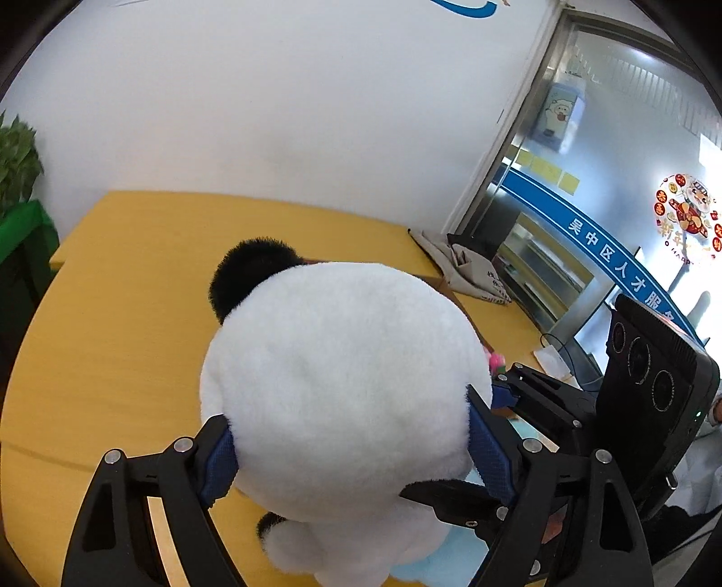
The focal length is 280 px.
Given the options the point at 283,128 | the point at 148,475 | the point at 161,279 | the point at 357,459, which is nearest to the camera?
the point at 148,475

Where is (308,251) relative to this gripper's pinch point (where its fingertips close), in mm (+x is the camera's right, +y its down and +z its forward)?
(-121, -182, 537)

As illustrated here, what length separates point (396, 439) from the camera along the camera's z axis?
0.082 meters

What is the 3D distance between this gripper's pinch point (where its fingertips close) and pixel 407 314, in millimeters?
52

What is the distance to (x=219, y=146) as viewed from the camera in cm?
65.6

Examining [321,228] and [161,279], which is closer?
[161,279]

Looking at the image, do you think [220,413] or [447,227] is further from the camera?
[447,227]

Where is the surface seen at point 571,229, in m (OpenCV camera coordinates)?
(0.780, -0.299, 0.762)

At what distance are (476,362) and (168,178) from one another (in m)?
0.953

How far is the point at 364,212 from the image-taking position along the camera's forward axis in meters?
1.001

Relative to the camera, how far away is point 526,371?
0.553 feet

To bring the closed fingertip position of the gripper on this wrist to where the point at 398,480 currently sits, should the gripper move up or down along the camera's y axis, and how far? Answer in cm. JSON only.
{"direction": "down", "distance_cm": 2.6}

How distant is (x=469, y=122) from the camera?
2.721ft

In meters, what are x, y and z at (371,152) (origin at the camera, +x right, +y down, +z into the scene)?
(0.046, -0.539, 0.836)

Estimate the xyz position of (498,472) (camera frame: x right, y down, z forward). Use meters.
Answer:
(0.040, 0.046, 0.062)

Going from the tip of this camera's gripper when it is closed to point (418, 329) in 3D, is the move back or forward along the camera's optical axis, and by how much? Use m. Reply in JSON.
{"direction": "back", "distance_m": 0.038}

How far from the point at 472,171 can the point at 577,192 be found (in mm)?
460

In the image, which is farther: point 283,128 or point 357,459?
point 283,128

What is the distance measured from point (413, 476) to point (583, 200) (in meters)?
1.105

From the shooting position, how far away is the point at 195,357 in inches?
13.59

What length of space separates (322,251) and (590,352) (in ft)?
3.110

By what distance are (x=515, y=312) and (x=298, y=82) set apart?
1.049m

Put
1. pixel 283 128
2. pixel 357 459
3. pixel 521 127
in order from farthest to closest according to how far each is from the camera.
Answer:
pixel 521 127 → pixel 283 128 → pixel 357 459

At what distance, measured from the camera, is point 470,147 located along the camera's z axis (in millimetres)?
917

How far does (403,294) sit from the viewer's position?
101mm

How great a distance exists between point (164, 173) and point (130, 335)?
62.4cm

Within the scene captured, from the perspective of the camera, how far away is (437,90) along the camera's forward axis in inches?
28.03
